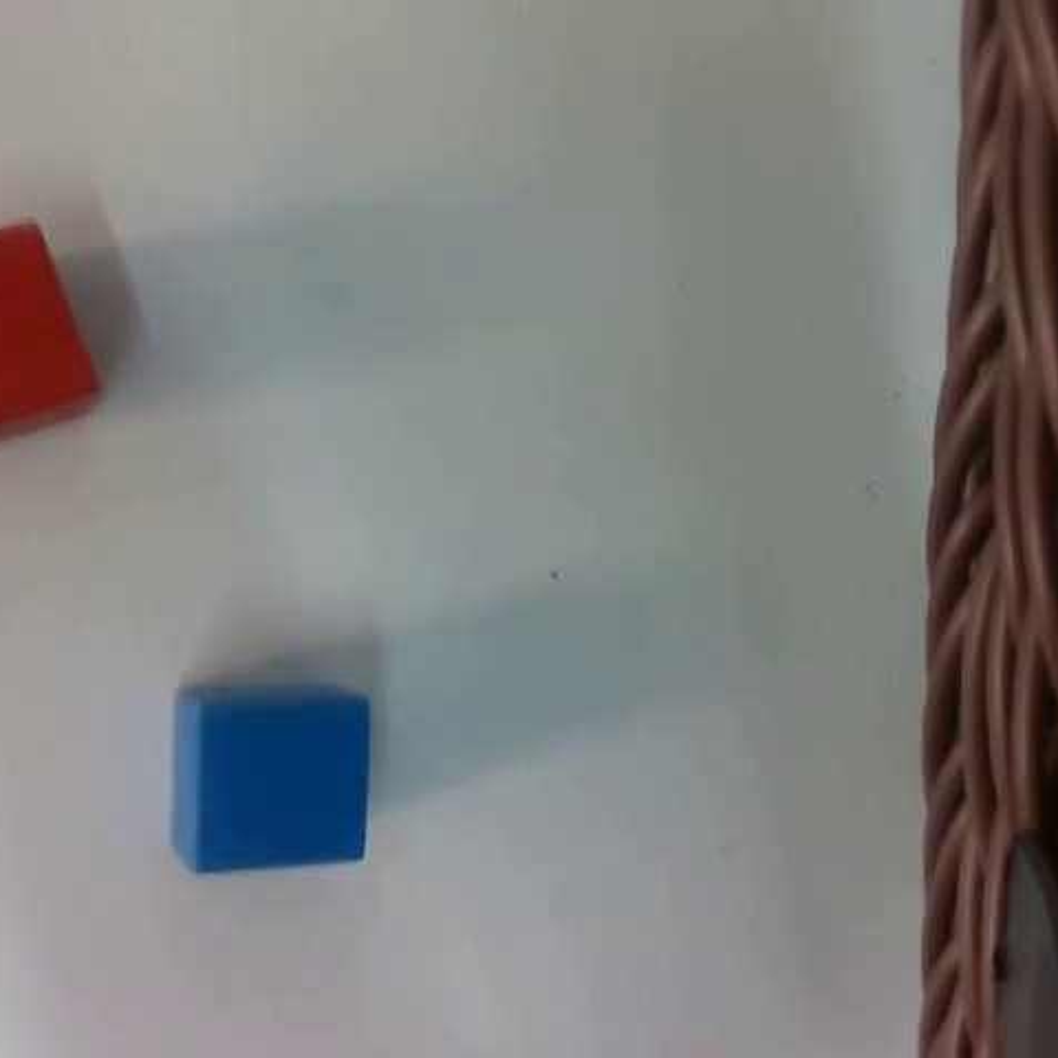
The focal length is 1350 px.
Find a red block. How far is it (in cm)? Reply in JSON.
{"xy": [5, 369], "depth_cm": 21.6}
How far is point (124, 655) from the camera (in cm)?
24.7
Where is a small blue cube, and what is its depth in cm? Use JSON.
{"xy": [270, 759], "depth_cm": 23.0}
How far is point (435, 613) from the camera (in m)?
0.27
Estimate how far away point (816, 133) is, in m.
0.32
